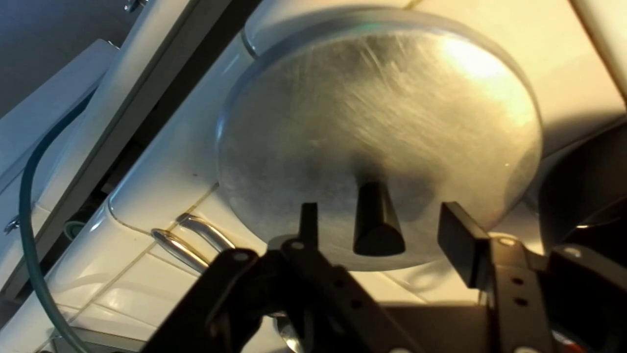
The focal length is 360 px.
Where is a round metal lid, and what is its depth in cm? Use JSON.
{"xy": [382, 99], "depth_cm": 14.1}
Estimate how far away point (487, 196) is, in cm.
17.3
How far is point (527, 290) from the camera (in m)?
0.092
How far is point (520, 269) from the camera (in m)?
0.101
